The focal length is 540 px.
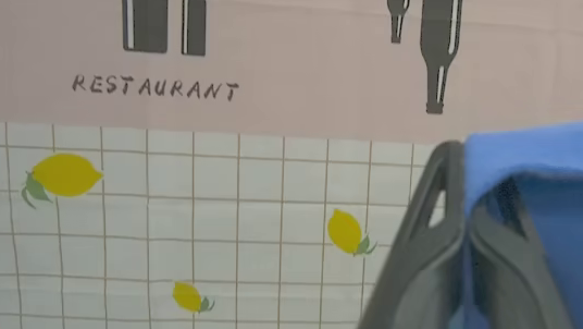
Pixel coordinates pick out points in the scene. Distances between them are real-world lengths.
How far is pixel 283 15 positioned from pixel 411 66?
0.152m

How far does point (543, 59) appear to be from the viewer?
1.865ft

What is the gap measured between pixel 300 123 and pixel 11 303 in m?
0.389

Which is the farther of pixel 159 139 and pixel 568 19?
pixel 159 139

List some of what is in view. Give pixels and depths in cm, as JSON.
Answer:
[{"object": "lemon-and-bottle print cloth", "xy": [74, 21], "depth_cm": 62.7}]

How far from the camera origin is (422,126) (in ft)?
1.988

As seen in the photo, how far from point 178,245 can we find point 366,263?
0.704ft

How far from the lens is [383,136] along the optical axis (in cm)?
61.5

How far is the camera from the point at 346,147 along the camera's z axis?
624 mm

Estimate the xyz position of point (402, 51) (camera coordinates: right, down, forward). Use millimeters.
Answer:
(123, -128, 589)

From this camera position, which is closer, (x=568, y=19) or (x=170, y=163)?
(x=568, y=19)

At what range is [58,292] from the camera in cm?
70.6

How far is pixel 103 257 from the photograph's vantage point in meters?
0.688

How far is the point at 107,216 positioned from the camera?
2.219 feet

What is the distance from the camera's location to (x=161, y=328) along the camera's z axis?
0.701 metres

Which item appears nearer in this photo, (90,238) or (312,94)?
(312,94)

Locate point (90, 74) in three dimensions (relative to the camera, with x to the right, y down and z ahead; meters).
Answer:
(-0.208, -0.099, 0.639)

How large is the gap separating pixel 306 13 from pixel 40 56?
0.923ft
